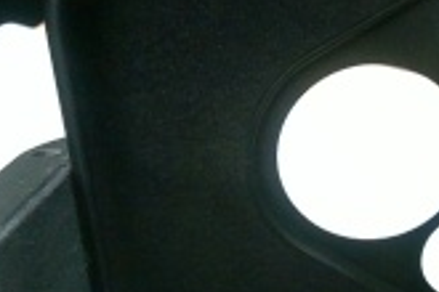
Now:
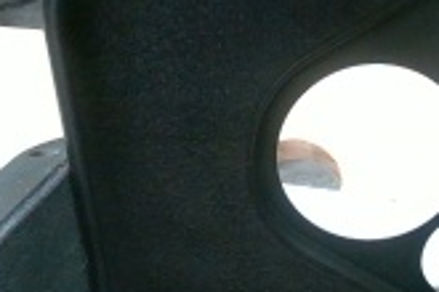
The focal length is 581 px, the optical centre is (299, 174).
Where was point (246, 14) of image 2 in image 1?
moved
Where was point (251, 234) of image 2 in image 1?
moved
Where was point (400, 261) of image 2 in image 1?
on the gripper
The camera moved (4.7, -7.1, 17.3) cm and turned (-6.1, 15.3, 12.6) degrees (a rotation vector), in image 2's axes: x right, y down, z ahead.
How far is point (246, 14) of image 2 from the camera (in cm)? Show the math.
Same point in image 1: it moved, so can't triangulate
Depth by eye ≈ 7.6 cm
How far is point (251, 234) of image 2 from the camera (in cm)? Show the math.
Same point in image 1: it moved, so can't triangulate
Depth by eye ≈ 8.7 cm
